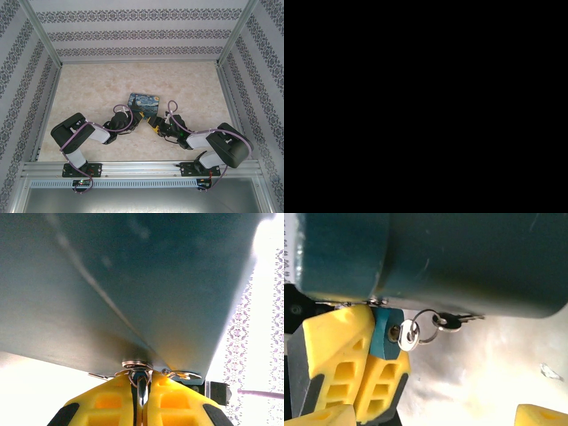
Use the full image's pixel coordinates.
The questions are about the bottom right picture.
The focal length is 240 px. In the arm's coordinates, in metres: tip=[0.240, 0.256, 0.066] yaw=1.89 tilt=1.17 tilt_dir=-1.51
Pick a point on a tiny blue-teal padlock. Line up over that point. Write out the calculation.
Tiny blue-teal padlock: at (381, 337)
Spot straight below the gripper: (541, 388)
Offset right in the picture ~ -0.033 m
Offset up in the picture ~ 0.026 m
Picture right, in the arm's axes = (cos(yaw), sin(yaw)) = (cos(1.89), sin(1.89)) = (-0.314, 0.949)
Picture up, in the arm's axes = (-sin(yaw), cos(yaw)) = (-0.949, -0.314)
Move = offset right * picture right + offset up * picture up = -0.033 * (-0.314, 0.949) + 0.026 * (-0.949, -0.314) = (-0.014, -0.039) m
New position = tip + move = (0.240, 0.256) + (-0.014, -0.039) = (0.226, 0.217) m
Length of the move = sqrt((-0.014)**2 + (-0.039)**2) = 0.041 m
Already lined up (within 0.02 m)? 0.041 >= 0.02, so no
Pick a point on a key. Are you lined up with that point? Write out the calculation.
Key: at (404, 334)
Spot straight below the gripper: (541, 388)
Offset right in the picture ~ -0.021 m
Offset up in the picture ~ 0.028 m
Picture right, in the arm's axes = (cos(yaw), sin(yaw)) = (cos(1.89), sin(1.89)) = (-0.314, 0.949)
Picture up, in the arm's axes = (-sin(yaw), cos(yaw)) = (-0.949, -0.314)
Move = offset right * picture right + offset up * picture up = -0.021 * (-0.314, 0.949) + 0.028 * (-0.949, -0.314) = (-0.020, -0.029) m
New position = tip + move = (0.240, 0.256) + (-0.020, -0.029) = (0.220, 0.227) m
Length of the move = sqrt((-0.020)**2 + (-0.029)**2) = 0.035 m
Lined up (within 0.02 m)? 0.035 >= 0.02, so no
